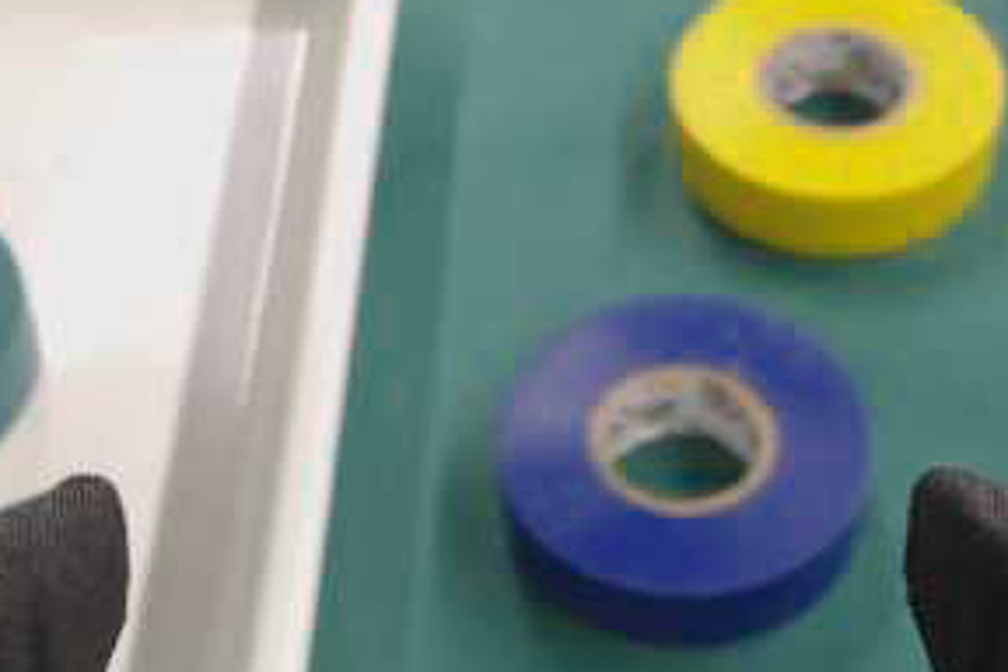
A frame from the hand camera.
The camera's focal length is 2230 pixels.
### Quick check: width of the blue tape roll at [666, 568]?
7.3 cm

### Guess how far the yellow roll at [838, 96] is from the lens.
52.3 cm

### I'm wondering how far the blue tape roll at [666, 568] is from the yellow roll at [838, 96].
15.2 cm

